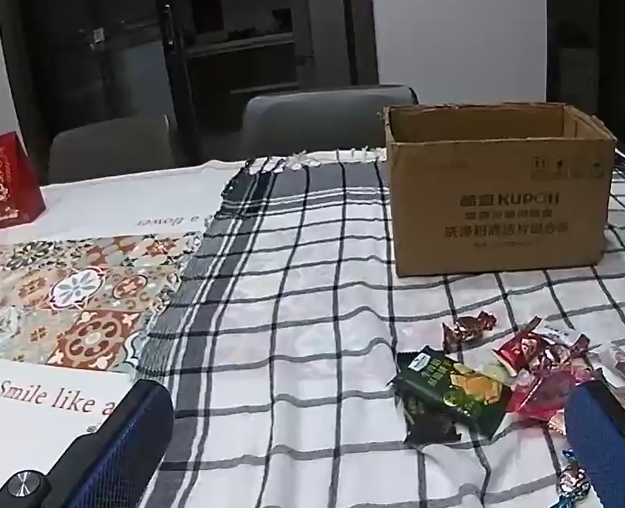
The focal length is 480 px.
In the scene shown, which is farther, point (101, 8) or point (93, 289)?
point (101, 8)

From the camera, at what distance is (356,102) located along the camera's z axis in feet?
3.010

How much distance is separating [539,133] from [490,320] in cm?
27.1

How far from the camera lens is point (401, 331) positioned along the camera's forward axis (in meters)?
0.430

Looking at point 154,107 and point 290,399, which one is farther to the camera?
point 154,107

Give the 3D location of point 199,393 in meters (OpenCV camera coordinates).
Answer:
(-0.100, 0.121, 0.398)

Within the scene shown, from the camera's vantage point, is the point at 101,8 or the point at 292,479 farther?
the point at 101,8

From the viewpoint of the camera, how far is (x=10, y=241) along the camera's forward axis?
0.778 metres

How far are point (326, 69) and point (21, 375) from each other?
155.6cm

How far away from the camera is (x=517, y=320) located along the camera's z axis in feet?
1.362

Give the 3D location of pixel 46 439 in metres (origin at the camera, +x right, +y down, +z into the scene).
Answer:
(-0.248, 0.166, 0.362)

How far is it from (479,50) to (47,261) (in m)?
1.408

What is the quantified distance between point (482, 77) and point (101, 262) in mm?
1349

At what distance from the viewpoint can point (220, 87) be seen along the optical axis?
3313mm

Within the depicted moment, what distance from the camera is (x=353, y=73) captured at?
63.00 inches

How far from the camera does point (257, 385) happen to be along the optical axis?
39.6cm

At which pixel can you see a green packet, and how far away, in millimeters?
(452, 390), 335 millimeters

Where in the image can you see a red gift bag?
(0, 180)

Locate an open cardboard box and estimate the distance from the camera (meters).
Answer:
(499, 195), 0.435 meters

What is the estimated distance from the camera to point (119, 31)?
65.03 inches
